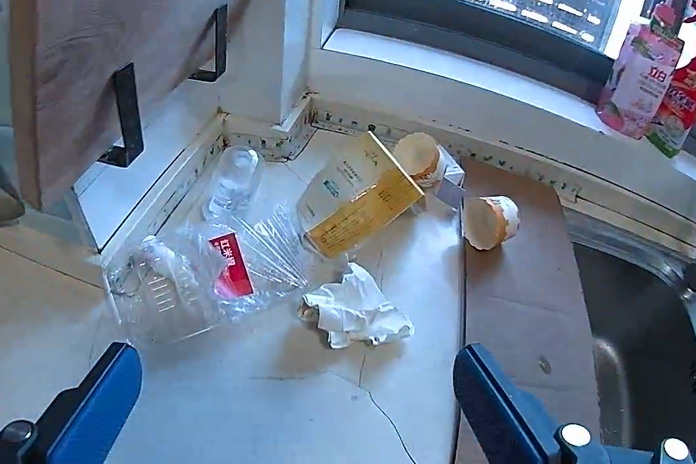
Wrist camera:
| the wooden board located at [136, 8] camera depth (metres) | 0.202 |
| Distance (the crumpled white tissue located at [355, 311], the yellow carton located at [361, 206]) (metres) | 0.103 |
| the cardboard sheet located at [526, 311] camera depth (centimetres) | 36.5 |
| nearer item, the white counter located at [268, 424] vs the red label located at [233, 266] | white counter |
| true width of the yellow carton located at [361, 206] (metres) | 0.118 |
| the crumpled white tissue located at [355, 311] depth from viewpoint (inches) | 13.5 |
